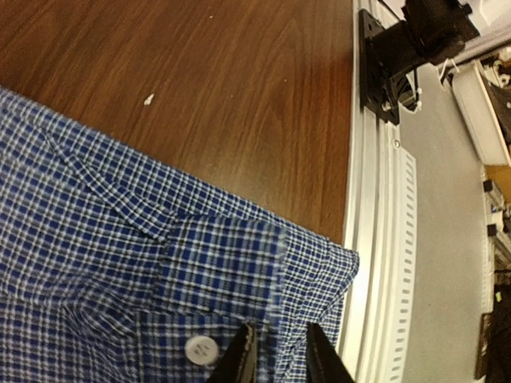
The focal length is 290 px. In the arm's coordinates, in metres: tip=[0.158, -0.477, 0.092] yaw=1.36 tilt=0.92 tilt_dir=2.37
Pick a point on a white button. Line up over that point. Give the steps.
White button: pixel (201, 349)
Spot straight below the gripper: (238, 322)
Error right in the picture ≈ -0.016 m
Error up in the picture ≈ -0.014 m
Picture right, in the arm's axes = (cos(yaw), sin(yaw)) = (cos(1.36), sin(1.36)) = (0.209, 0.978)
Picture up, in the arm's axes = (-sin(yaw), cos(yaw)) = (-0.978, 0.209)
Move = error right × picture right + error up × picture up = -0.016 × (0.209, 0.978) + (-0.014) × (-0.978, 0.209) = (0.010, -0.019) m
Goal = tip + move = (0.158, -0.477) + (0.010, -0.019) = (0.168, -0.496) m
Length of the move = √(0.010² + (-0.019)²) = 0.021 m
Lined up before moving (within 0.02 m)? 0.021 ≥ 0.02, so no
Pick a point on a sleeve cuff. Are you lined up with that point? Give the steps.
Sleeve cuff: pixel (255, 265)
Spot straight below the gripper: (238, 322)
Error right in the picture ≈ 0.007 m
Error up in the picture ≈ 0.027 m
Picture right, in the arm's axes = (cos(yaw), sin(yaw)) = (cos(1.36), sin(1.36)) = (0.209, 0.978)
Picture up, in the arm's axes = (-sin(yaw), cos(yaw)) = (-0.978, 0.209)
Move = error right × picture right + error up × picture up = 0.007 × (0.209, 0.978) + 0.027 × (-0.978, 0.209) = (-0.025, 0.012) m
Goal = tip + move = (0.158, -0.477) + (-0.025, 0.012) = (0.133, -0.465) m
Length of the move = √((-0.025)² + 0.012²) = 0.028 m
Lined up (within 0.02 m)? 0.028 ≥ 0.02, so no
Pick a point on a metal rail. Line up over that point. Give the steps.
Metal rail: pixel (381, 231)
Spot straight below the gripper: (238, 322)
Error right in the picture ≈ 0.182 m
Error up in the picture ≈ 0.064 m
Picture right, in the arm's axes = (cos(yaw), sin(yaw)) = (cos(1.36), sin(1.36)) = (0.209, 0.978)
Picture up, in the arm's axes = (-sin(yaw), cos(yaw)) = (-0.978, 0.209)
Move = error right × picture right + error up × picture up = 0.182 × (0.209, 0.978) + 0.064 × (-0.978, 0.209) = (-0.025, 0.191) m
Goal = tip + move = (0.158, -0.477) + (-0.025, 0.191) = (0.133, -0.286) m
Length of the move = √((-0.025)² + 0.191²) = 0.193 m
Lined up before moving (within 0.02 m)? 0.193 ≥ 0.02, so no
